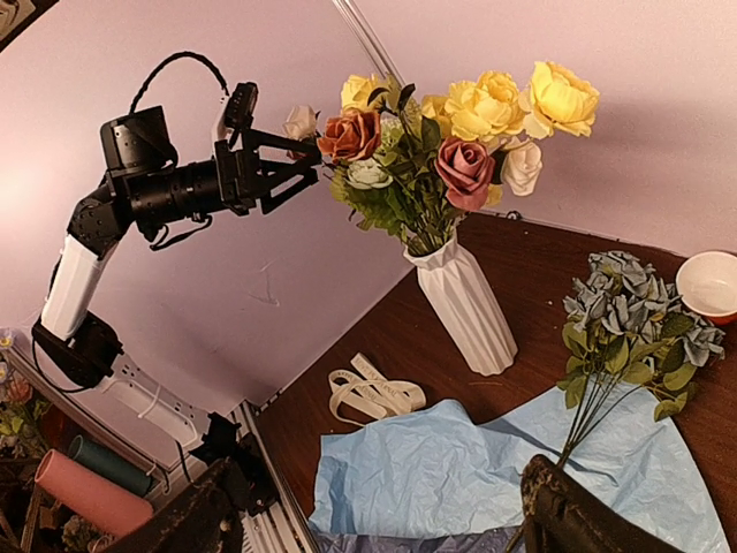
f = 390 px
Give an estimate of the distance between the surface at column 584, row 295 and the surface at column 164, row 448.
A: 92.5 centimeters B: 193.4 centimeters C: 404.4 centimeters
A

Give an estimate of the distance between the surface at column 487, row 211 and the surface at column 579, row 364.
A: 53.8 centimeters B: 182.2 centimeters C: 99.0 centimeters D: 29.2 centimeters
A

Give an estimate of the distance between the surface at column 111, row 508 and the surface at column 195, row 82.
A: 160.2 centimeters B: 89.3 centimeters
B

